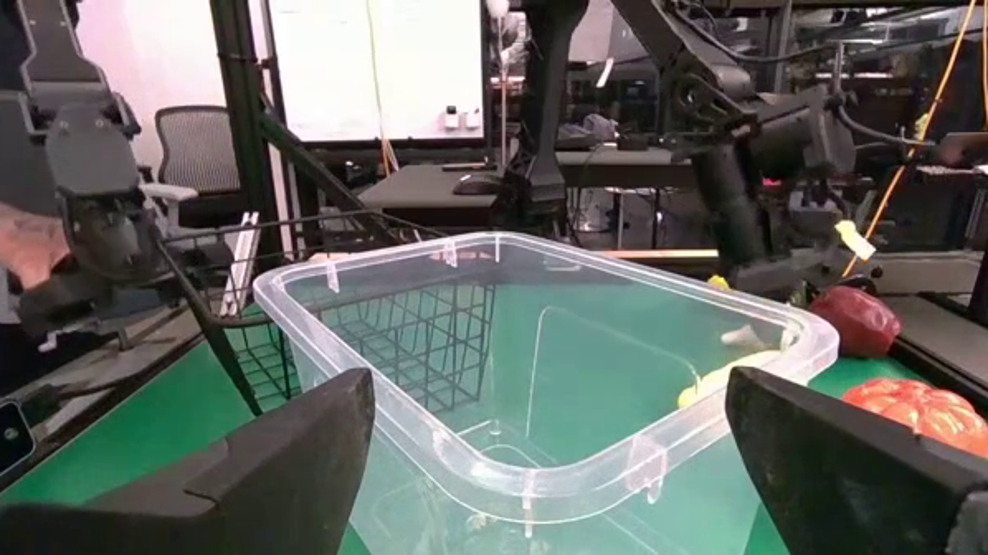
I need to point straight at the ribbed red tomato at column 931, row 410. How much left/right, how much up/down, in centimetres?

right: 25.4 cm, down: 12.5 cm

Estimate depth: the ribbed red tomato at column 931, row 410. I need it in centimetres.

33.2 cm

